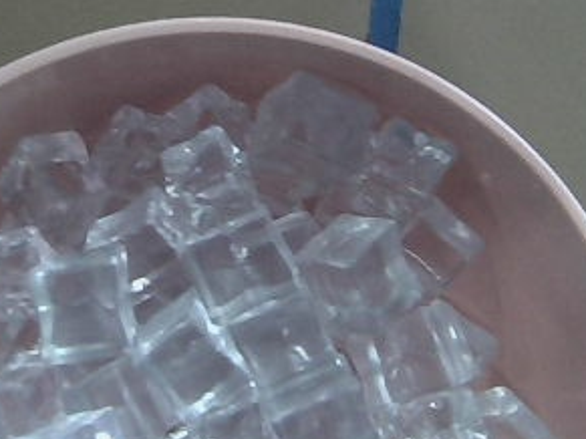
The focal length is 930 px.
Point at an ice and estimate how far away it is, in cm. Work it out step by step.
Position in the image: (79, 288)
Edges: (37, 311), (127, 299)
Apparent span = √((127 − 37)² + (311 − 299)²) = 91 px
Actual span ≈ 2.3 cm
Distance = focal length × actual span / apparent span = 930 × 2.3 / 91 = 23.5 cm
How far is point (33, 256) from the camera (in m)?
0.24
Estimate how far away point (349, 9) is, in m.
0.30
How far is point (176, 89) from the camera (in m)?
0.25
